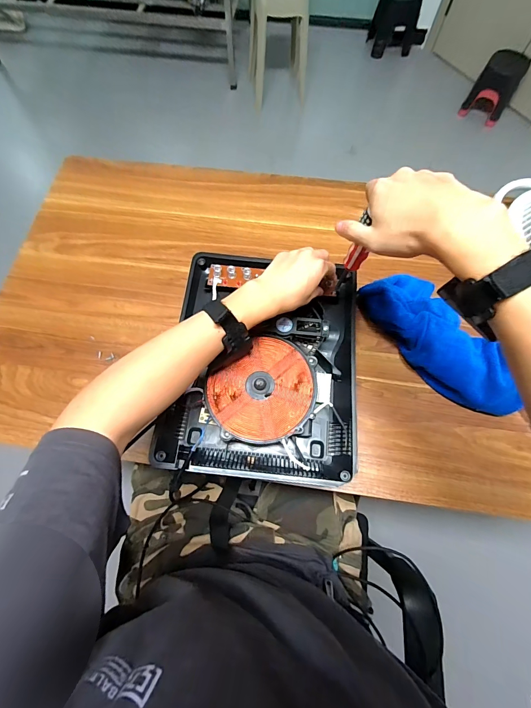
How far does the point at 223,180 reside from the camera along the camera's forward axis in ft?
2.201

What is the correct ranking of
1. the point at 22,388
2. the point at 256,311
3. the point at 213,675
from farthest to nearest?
the point at 22,388 → the point at 256,311 → the point at 213,675

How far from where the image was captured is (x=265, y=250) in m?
0.608

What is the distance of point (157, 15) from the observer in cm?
173.0

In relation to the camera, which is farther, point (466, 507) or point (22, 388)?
point (22, 388)

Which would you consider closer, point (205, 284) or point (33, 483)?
point (33, 483)

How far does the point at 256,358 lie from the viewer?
0.482 metres

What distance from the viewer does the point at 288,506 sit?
619mm

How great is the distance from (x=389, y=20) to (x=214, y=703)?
2.925 meters

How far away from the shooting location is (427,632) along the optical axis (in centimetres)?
45.5

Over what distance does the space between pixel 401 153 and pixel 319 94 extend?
0.650 meters

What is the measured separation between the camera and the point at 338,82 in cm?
204.8

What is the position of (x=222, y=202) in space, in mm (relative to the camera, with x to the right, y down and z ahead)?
(-88, -306, 652)

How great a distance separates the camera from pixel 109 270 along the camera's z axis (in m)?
0.588

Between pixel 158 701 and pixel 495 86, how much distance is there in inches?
108.00

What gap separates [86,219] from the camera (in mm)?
627

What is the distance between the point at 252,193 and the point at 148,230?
22.1cm

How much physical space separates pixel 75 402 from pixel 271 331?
284mm

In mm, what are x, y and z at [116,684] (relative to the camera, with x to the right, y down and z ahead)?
(-92, 203, 200)

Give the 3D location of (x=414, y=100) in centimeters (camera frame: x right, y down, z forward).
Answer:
(91.9, -156.4, 199.0)

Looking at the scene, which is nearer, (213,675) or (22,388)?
(213,675)

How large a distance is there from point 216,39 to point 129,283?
2.042 m

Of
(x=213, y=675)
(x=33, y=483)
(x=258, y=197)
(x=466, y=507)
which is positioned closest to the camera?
(x=213, y=675)
